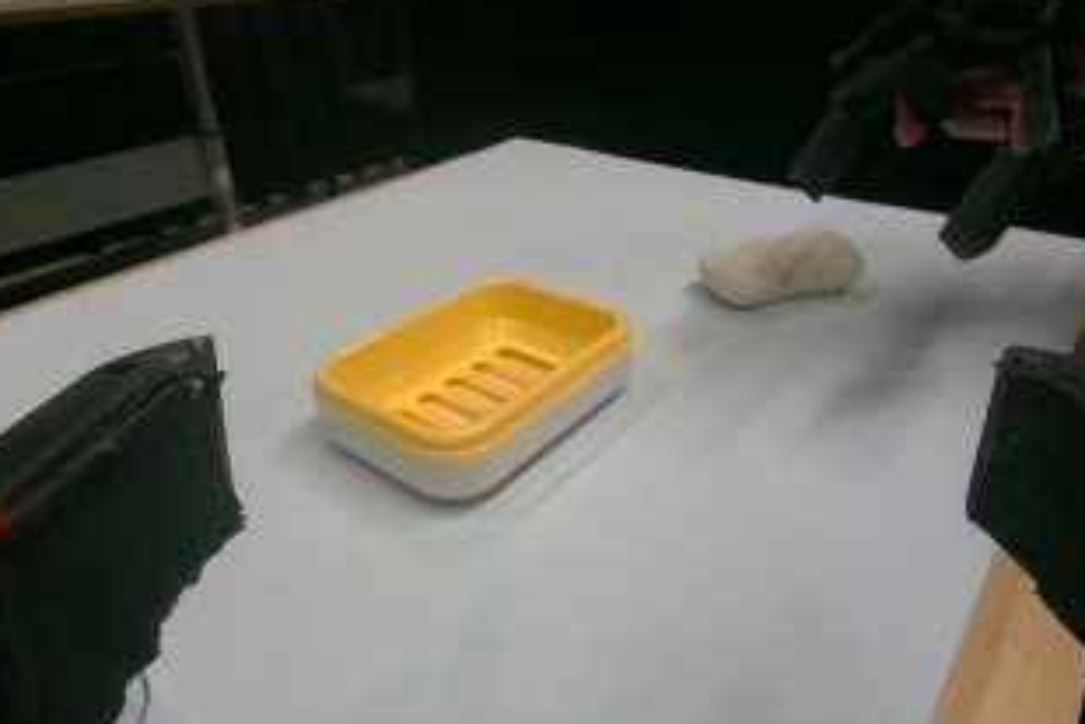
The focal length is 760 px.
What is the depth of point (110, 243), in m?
2.113
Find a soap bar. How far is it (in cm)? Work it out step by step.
Position in the image: (757, 271)
Edges: (706, 279), (858, 255)
Apparent size = sqrt((858 - 706)**2 + (279 - 255)**2) = 154 px
Real size ~ 9.2 cm
Depth = focal length * real size / apparent size = 760 * 9.2 / 154 = 45.4 cm
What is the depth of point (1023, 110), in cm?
28.4
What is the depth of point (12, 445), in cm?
6.5
